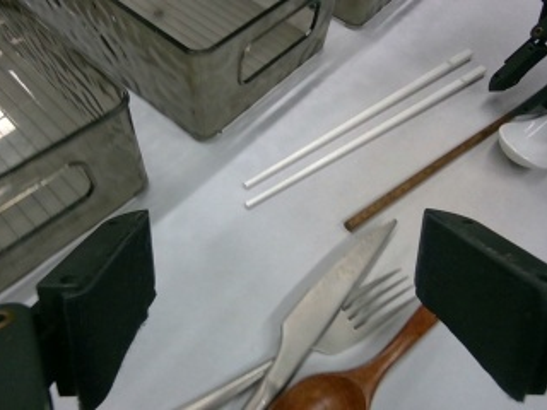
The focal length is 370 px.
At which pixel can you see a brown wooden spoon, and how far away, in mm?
(361, 380), 188 mm

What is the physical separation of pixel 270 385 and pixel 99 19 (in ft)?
0.790

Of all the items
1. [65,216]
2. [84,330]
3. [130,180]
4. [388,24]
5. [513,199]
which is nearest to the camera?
[84,330]

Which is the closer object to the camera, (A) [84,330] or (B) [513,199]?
(A) [84,330]

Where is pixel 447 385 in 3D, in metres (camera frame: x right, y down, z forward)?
(0.092, 0.096, 0.201)

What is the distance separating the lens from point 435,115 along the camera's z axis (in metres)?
0.297

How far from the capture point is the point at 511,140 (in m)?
0.270

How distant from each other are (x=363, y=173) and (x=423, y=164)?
47mm

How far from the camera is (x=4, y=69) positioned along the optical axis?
0.267 meters

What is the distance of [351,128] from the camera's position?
27.9 cm

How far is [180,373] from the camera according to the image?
188mm

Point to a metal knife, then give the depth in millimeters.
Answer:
(325,296), 209 millimeters

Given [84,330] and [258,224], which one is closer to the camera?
[84,330]

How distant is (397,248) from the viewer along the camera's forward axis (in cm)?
23.7

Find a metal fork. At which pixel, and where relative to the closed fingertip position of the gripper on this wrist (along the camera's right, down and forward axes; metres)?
(364,311), offset (0.048, 0.053, 0.100)

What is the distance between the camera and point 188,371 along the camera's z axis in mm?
188

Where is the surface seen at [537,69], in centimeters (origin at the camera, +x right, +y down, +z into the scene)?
(23.4, -12.1, 33.8)

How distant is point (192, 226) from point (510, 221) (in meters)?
0.212

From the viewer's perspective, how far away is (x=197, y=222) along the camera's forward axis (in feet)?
0.751

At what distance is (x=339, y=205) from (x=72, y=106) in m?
0.200
